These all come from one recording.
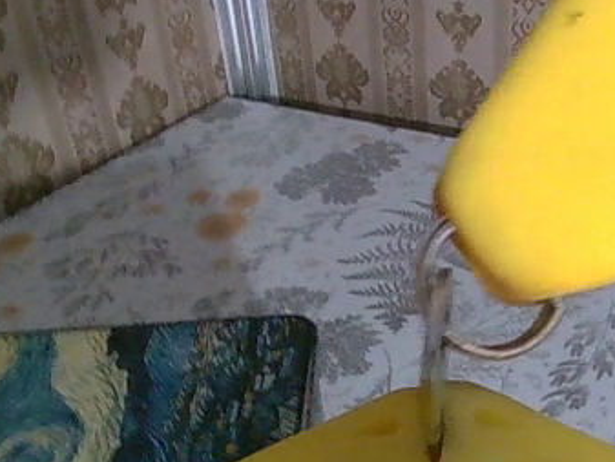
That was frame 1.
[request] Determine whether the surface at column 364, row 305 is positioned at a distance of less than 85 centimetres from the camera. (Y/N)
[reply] Y
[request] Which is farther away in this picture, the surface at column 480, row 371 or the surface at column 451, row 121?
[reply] the surface at column 451, row 121
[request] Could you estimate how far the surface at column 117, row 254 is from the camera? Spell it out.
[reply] fifty-seven centimetres
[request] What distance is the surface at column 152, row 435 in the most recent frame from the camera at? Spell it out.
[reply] twenty-nine centimetres
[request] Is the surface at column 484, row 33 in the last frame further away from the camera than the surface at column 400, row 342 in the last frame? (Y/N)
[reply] Y
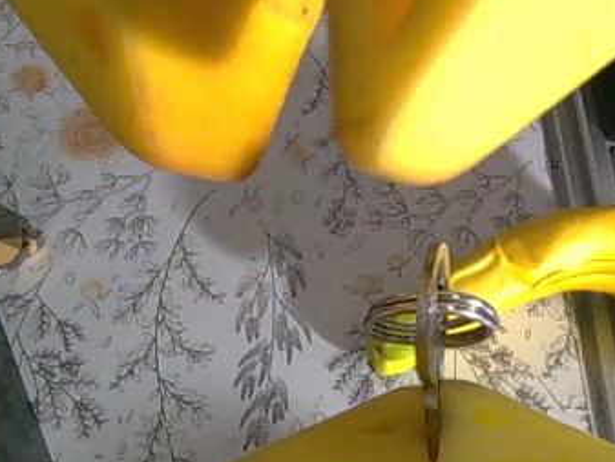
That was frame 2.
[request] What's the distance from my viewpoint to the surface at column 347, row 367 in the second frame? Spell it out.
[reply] thirty-five centimetres
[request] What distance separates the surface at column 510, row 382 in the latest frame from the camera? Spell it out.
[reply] thirty-four centimetres
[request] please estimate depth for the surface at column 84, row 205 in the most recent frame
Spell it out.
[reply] forty centimetres
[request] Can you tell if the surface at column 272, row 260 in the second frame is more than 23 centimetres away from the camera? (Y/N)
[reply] Y
